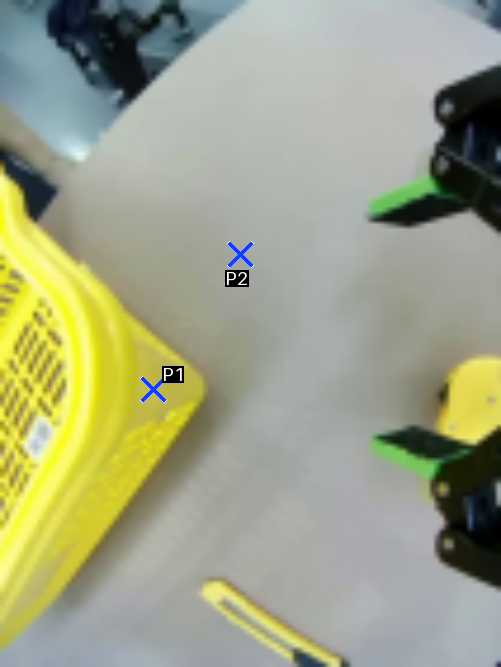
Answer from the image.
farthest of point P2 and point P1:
point P2
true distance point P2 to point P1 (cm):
14.5
